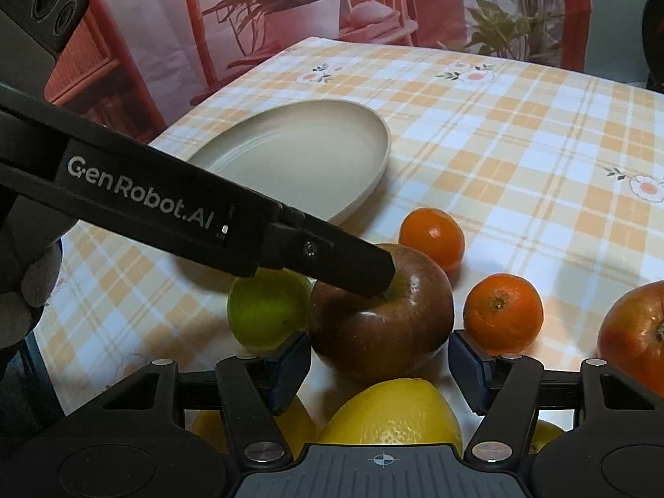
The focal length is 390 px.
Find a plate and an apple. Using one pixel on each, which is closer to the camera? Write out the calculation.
Plate: at (317, 157), depth ≈ 31.8 cm
Apple: at (384, 338), depth ≈ 12.8 cm
Depths: 12.8 < 31.8
Closer: apple
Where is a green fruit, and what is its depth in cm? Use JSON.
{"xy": [265, 305], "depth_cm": 18.3}
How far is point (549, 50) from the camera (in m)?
0.810
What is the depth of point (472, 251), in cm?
22.9
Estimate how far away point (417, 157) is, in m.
0.303
